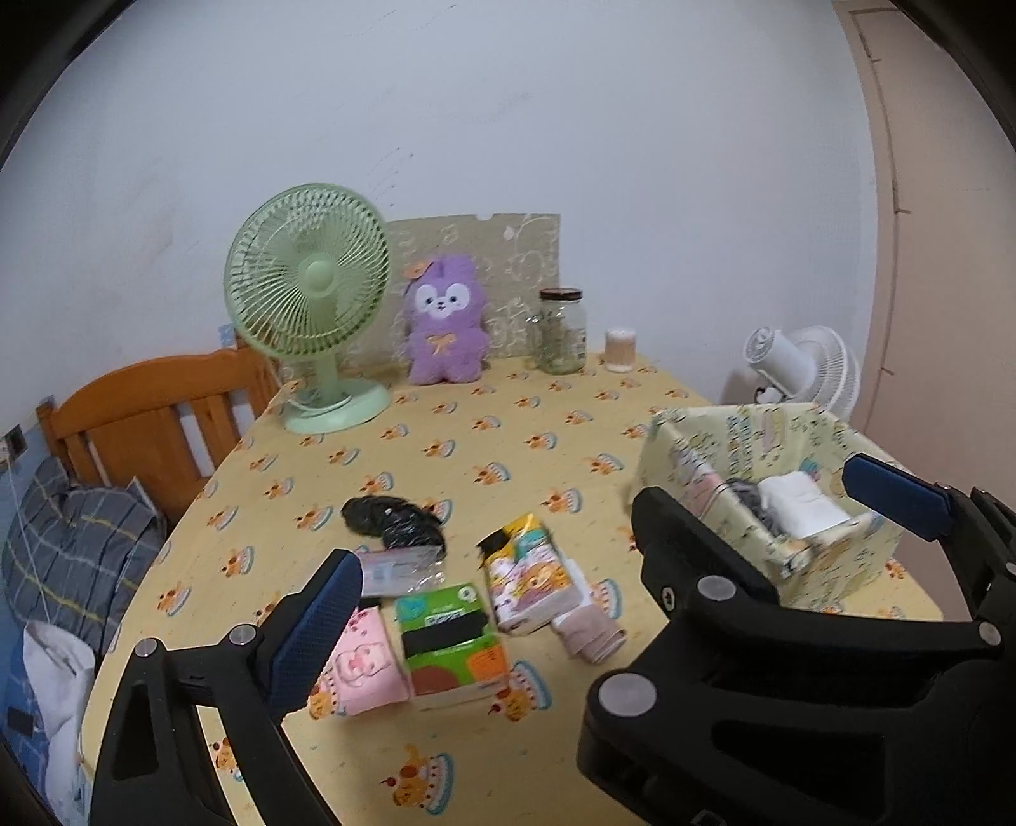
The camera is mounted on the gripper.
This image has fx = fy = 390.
* **farther item, the green tissue pack at [451, 635] vs the small beige container:** small beige container
* **the purple plush z distance from camera (cm):** 59
* **the purple plush width, estimated (cm):** 12
* **the cartoon tissue pack at [530, 575]-the green desk fan closer to camera:** cartoon tissue pack
